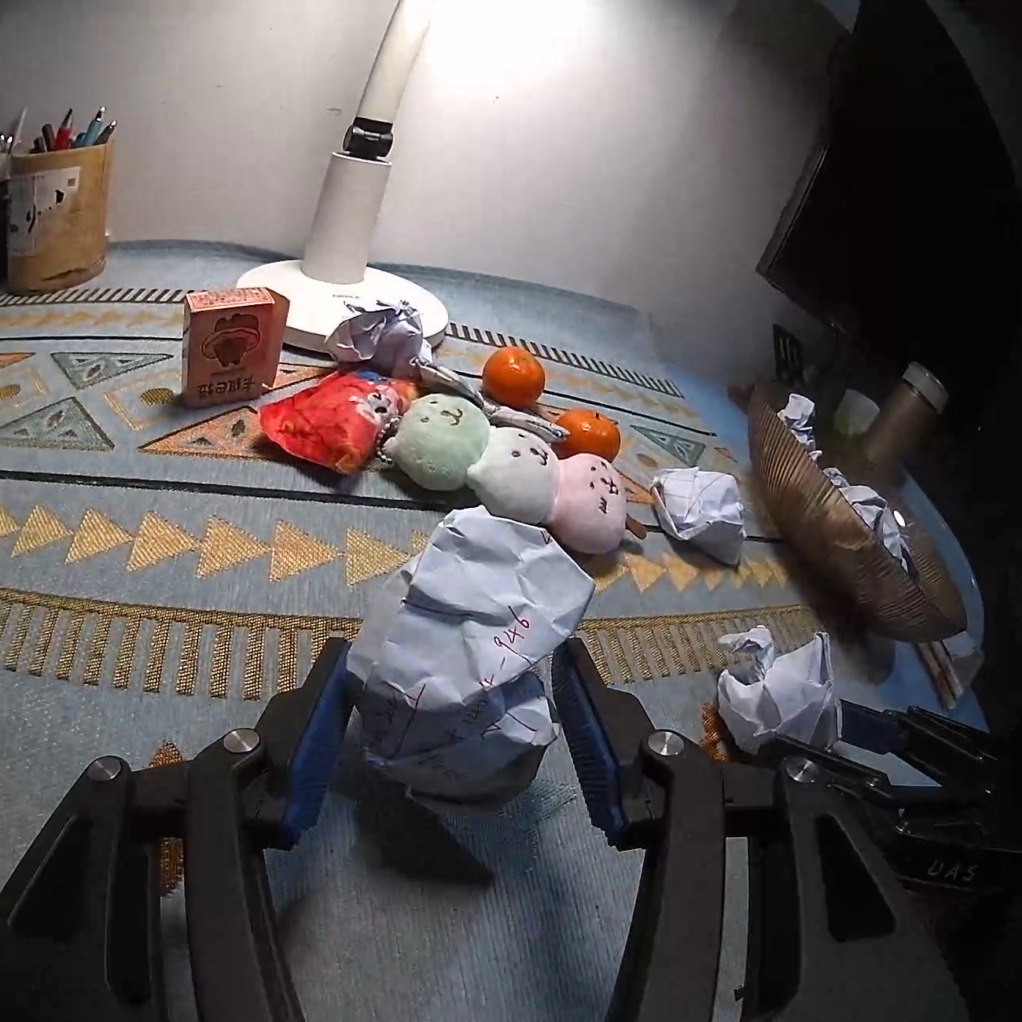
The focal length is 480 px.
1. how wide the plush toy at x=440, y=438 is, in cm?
3.8 cm
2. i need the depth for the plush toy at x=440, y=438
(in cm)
20.4 cm
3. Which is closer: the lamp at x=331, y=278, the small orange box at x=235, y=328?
the small orange box
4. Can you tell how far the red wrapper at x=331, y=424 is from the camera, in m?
0.199 m
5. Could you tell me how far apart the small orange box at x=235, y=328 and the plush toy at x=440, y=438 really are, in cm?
10.7 cm
